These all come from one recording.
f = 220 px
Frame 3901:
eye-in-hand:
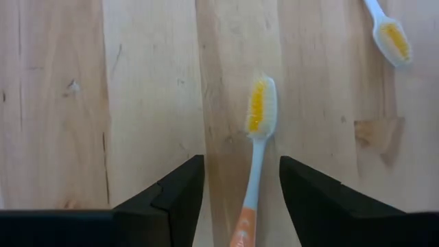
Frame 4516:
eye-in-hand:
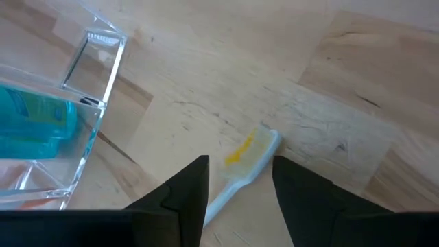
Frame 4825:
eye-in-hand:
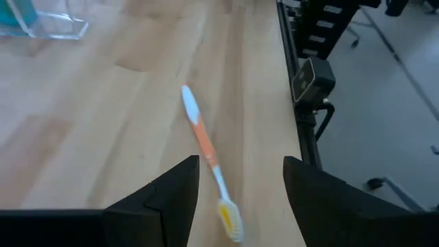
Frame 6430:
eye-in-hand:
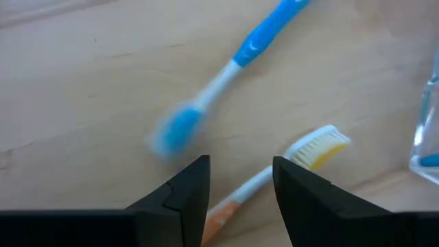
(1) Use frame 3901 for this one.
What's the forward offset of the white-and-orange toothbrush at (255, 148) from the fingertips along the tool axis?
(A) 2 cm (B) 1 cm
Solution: B
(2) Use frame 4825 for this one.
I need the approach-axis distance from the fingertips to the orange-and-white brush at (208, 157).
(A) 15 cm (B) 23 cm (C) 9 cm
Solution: C
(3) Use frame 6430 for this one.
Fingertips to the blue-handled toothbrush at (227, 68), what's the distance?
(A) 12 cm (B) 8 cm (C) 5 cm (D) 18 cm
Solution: C
